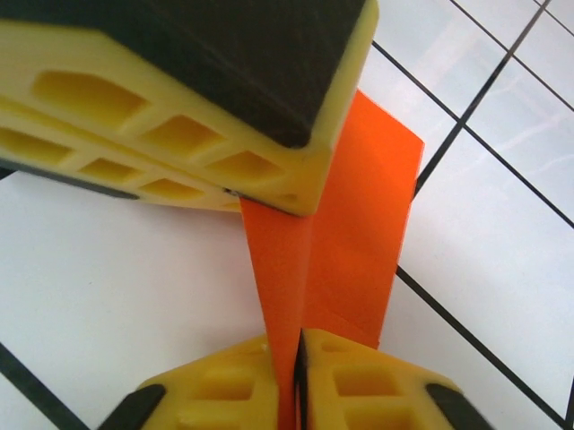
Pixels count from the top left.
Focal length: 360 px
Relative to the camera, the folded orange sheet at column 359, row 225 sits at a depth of 13cm.
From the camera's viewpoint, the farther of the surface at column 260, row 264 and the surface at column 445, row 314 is the surface at column 445, row 314.
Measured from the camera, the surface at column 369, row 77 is 18cm away.
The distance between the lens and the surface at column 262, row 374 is 7cm.
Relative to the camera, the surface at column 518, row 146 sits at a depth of 20cm.
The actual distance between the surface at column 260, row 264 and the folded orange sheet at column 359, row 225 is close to 7cm.
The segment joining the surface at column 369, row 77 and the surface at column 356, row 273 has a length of 10cm.
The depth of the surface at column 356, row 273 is 13cm.
